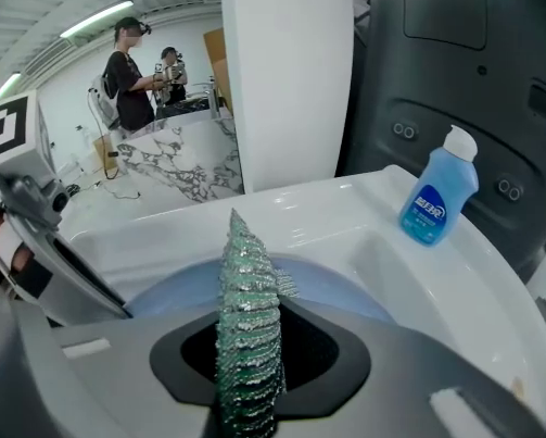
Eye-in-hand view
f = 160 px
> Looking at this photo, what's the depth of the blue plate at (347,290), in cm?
roughly 13.1cm
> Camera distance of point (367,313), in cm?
roughly 12.8cm
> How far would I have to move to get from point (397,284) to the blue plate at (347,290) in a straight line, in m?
roughly 0.054m
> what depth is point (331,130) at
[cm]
roughly 34.7cm
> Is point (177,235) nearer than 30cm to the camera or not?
yes
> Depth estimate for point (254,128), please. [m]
roughly 0.296m
